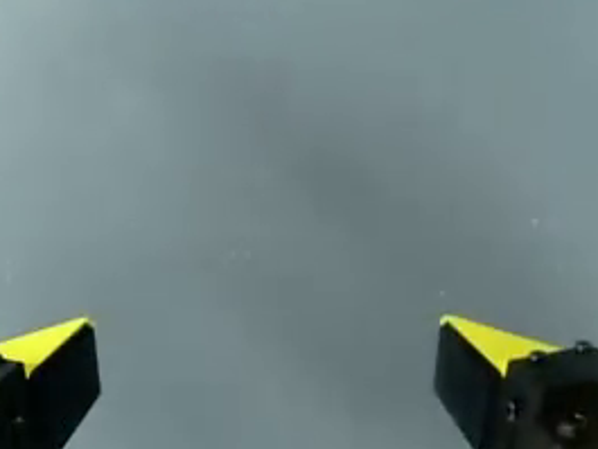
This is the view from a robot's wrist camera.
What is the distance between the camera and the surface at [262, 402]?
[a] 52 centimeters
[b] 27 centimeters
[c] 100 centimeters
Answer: b
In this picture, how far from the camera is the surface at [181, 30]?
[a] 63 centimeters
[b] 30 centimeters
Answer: b
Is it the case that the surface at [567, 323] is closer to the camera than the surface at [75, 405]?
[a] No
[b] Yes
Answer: a
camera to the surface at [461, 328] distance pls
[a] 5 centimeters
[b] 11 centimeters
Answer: b
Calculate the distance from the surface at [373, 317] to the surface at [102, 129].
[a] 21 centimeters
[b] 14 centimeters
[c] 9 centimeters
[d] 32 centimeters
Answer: a
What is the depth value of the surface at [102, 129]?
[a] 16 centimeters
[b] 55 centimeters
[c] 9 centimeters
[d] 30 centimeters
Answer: d
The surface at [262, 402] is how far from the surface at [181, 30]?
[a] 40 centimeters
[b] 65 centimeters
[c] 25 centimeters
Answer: c
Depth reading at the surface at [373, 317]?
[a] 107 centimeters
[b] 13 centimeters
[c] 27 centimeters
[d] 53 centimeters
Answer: c
